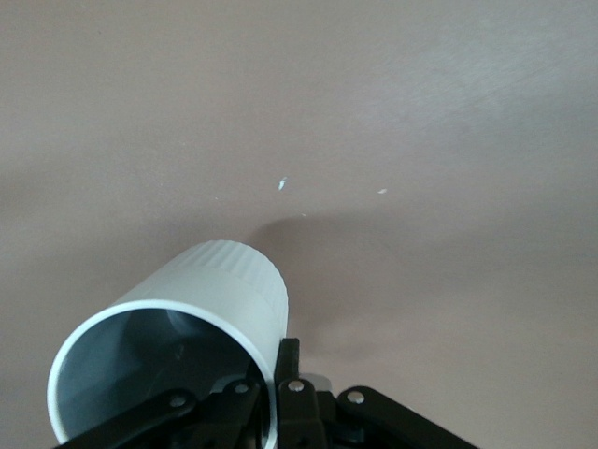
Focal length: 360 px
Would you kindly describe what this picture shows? The picture shows a white, hollow, open-ended object with a ridged far end beside black mechanical fingers, above a plain beige-grey surface with a few tiny white flecks.
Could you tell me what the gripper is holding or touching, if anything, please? A white, cup-like cylinder
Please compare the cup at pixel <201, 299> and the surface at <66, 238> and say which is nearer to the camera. The cup at pixel <201, 299>
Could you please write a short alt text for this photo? A wrist-camera view of a black gripper and a white cylindrical object over a plain, pale surface.
